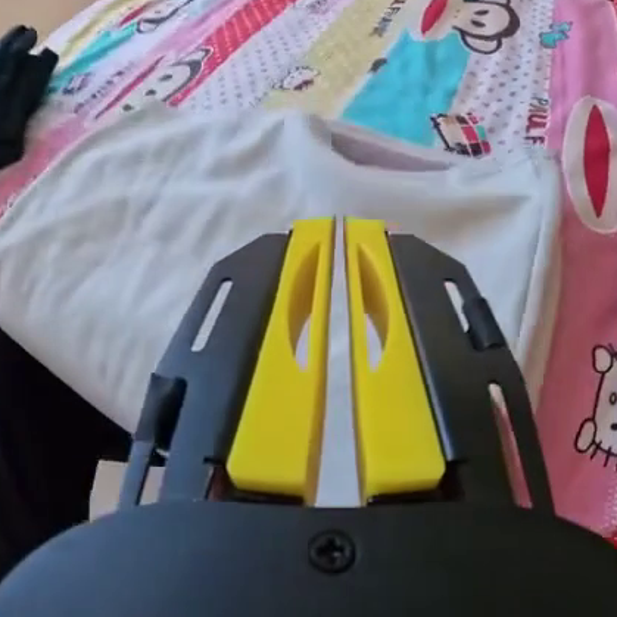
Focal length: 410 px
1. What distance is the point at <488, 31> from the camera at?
0.661 metres
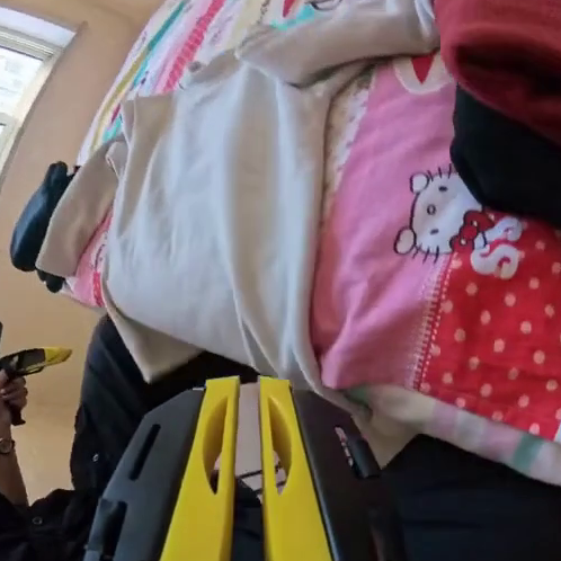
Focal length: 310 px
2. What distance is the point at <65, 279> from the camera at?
1.057 metres
